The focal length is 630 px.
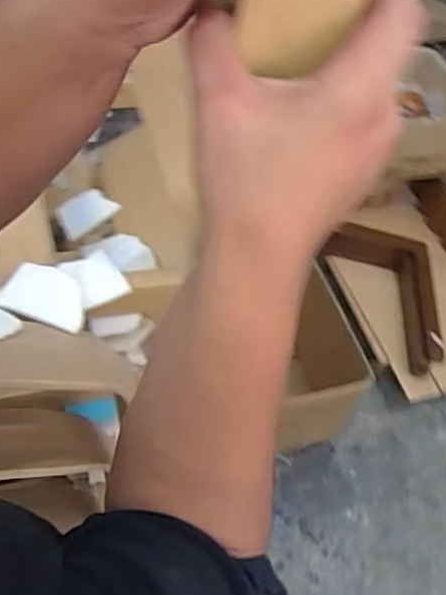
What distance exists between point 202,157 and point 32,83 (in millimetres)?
83

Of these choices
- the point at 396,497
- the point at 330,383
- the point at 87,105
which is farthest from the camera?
the point at 396,497

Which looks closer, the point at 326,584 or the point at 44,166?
the point at 44,166

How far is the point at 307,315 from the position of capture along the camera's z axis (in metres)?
1.585

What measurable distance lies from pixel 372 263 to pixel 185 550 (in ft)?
5.887

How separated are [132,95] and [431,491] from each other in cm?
132.3

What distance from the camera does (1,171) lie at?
0.323 m

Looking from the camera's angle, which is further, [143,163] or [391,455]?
[391,455]

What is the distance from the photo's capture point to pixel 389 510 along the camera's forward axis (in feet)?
5.668

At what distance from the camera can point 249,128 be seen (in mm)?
258

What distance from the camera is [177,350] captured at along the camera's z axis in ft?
1.087

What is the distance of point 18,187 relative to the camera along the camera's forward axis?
1.117 ft

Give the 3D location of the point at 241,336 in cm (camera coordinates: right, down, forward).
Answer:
(0.9, 1.9, 30.8)

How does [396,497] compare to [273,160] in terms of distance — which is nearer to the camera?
[273,160]

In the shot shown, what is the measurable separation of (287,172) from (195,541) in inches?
8.06

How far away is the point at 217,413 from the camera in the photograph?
1.072ft

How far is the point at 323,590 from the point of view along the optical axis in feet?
5.141

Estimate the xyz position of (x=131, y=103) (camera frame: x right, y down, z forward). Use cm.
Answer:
(-17.5, -37.2, 118.9)

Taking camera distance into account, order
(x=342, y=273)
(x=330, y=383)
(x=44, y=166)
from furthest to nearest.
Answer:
(x=342, y=273) → (x=330, y=383) → (x=44, y=166)

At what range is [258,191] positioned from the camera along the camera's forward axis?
27.2cm

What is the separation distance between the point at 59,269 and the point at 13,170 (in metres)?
0.535

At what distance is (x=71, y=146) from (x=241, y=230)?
0.351 ft

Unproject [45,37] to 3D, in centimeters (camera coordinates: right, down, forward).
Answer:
(-7.4, -10.8, 25.6)
